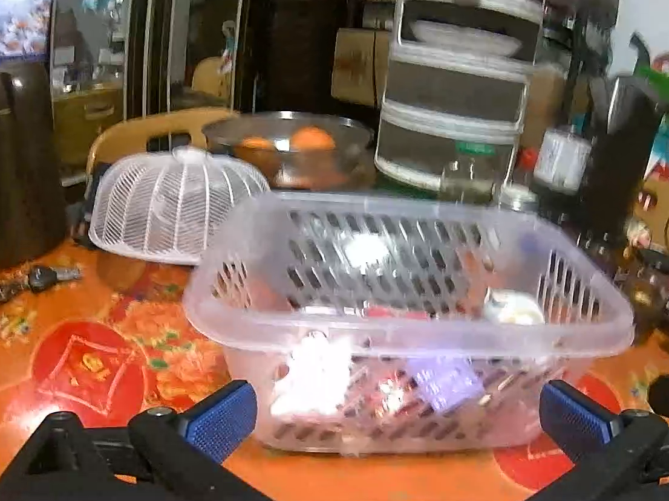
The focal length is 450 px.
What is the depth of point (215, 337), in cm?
22.0
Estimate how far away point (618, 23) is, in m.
1.081
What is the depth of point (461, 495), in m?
0.292
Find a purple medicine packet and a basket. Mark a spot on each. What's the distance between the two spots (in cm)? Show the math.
Purple medicine packet: at (446, 383), depth ≈ 27.3 cm
Basket: at (342, 381), depth ≈ 25.9 cm
Difference in the image plane ≈ 6.3 cm
Depth difference = 27.3 - 25.9 = 1.4 cm
Distance = sqrt(difference in the image plane^2 + depth difference^2) = sqrt(6.3^2 + 1.4^2) = 6.5 cm
